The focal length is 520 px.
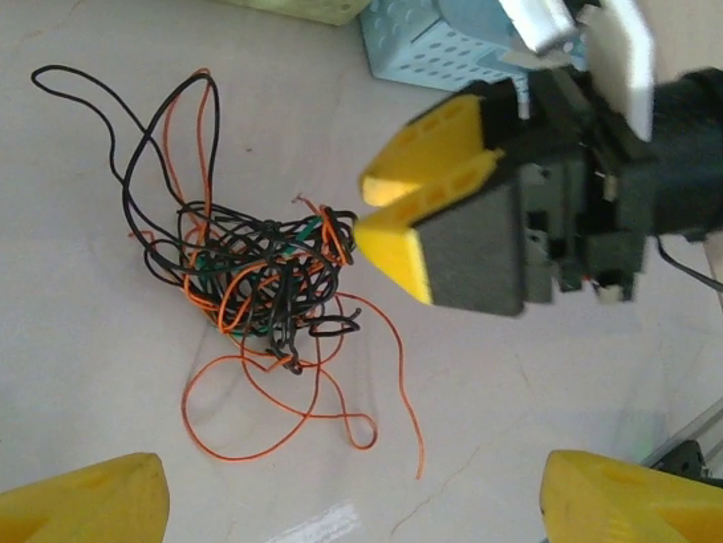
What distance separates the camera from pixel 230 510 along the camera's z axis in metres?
0.261

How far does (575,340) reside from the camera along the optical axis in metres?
0.473

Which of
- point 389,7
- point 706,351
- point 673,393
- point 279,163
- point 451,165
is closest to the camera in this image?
point 451,165

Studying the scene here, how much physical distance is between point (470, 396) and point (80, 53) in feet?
1.064

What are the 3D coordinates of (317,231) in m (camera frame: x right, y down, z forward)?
(-0.019, -0.017, 0.230)

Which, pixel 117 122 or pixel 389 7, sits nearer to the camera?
pixel 117 122

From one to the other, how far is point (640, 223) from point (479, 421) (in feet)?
0.817

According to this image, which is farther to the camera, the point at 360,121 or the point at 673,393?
the point at 673,393

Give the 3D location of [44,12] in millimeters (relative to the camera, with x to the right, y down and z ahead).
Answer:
(-161, -131, 261)

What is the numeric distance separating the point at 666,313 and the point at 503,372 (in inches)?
11.75

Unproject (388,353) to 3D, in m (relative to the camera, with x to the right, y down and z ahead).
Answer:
(0.017, 0.054, 0.344)

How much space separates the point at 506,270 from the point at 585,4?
8.4 centimetres

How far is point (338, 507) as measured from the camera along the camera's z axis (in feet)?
0.977

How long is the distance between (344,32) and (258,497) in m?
0.318

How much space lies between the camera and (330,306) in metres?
0.325

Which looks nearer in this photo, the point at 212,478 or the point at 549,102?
the point at 549,102

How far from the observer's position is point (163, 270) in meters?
0.267

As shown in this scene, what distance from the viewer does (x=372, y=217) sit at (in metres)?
0.197

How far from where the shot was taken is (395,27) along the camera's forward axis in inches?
14.11

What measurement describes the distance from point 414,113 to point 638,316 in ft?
1.093

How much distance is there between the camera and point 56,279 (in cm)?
23.7

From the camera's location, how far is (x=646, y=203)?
6.30 inches

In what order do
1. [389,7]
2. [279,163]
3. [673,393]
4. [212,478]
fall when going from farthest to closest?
[673,393]
[389,7]
[279,163]
[212,478]
